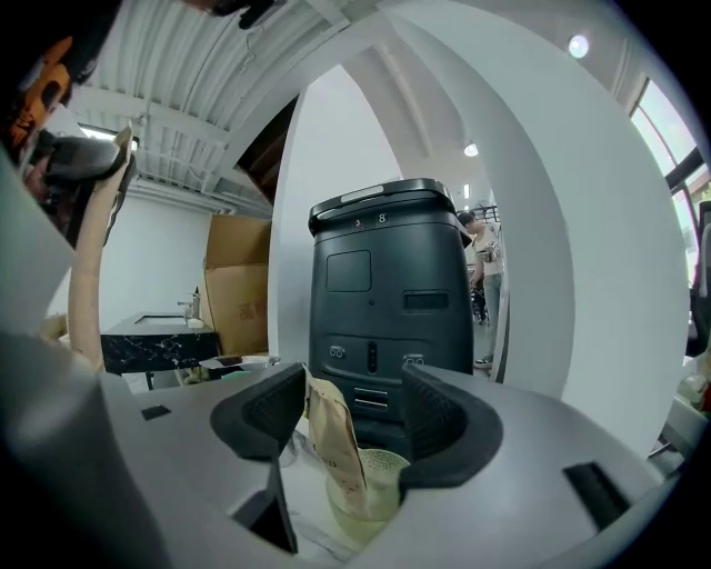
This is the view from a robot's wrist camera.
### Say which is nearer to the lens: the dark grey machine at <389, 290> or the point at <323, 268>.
dark grey machine at <389, 290>

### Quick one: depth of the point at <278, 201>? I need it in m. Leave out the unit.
0.752

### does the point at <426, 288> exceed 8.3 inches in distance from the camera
Yep

